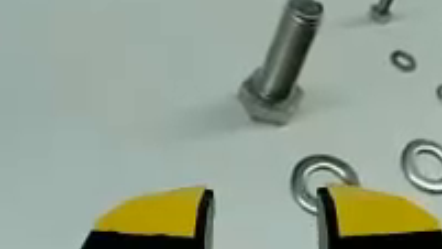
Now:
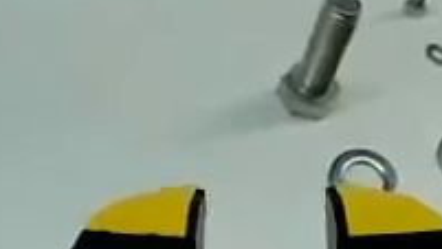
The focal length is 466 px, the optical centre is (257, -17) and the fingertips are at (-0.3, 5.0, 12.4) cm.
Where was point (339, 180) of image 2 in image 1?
[302, 185]
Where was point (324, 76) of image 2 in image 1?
[285, 80]
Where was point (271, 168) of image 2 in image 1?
[235, 172]
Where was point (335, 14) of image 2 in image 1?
[297, 18]
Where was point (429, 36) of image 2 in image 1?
[394, 42]
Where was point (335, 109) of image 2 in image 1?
[296, 114]
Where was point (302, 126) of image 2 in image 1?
[264, 131]
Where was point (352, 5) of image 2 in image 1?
[314, 9]
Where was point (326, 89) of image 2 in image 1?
[287, 94]
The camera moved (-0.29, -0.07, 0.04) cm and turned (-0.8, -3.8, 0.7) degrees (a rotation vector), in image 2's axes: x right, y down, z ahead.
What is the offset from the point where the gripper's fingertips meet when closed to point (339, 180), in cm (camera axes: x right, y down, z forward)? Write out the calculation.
Same point in image 1: (302, 185)
Lens distortion: too large to triangulate
Depth ≈ 20.9 cm
Right of the camera ≈ 4.0 cm
Down from the camera ≈ 9.5 cm
From the fingertips = (right, down, depth) − fingertips = (4.0, 9.5, 20.9) − (-0.3, 5.0, 12.4) = (4.3, 4.5, 8.5) cm
Between the fingers? no
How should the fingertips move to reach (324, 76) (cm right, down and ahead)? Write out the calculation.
Same point in image 1: (285, 80)
Lens distortion: small
Corrected for the turn = (285, 80) rotated by (0.8, 3.8, -0.7) degrees = (317, 73)
Parallax in x = 317 − 324 = -7 px, too small to triangulate
Depth ≈ 22.9 cm
Right of the camera = (x − centre x) × depth / focal length = (324 − 257) × 22.9 / 466 = 3.3 cm
Down from the camera = (y − centre y) × depth / focal length = (76 − (-17)) × 22.9 / 466 = 4.6 cm
From the fingertips = (right, down, depth) − fingertips = (3.3, 4.6, 22.9) − (-0.3, 5.0, 12.4) = (3.6, -0.4, 10.5) cm
Between the fingers? no
